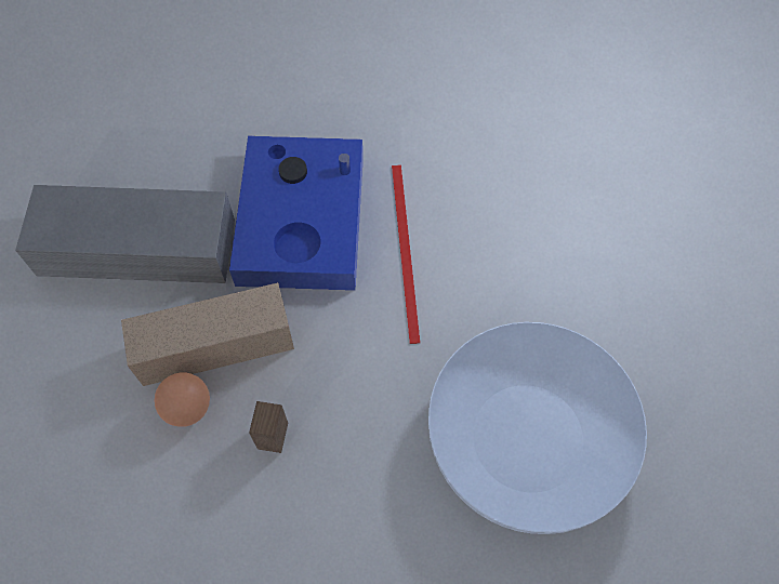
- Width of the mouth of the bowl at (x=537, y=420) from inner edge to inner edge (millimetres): 216 mm
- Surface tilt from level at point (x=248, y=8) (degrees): 0 degrees
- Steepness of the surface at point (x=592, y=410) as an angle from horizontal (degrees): 27 degrees
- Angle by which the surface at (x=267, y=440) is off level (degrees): 89 degrees
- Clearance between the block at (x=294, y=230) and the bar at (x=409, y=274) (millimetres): 37 mm
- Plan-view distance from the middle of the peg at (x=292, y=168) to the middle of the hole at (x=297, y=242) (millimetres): 97 mm
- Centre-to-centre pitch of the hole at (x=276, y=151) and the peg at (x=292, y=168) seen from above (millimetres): 36 mm
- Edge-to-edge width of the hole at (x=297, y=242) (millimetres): 54 mm
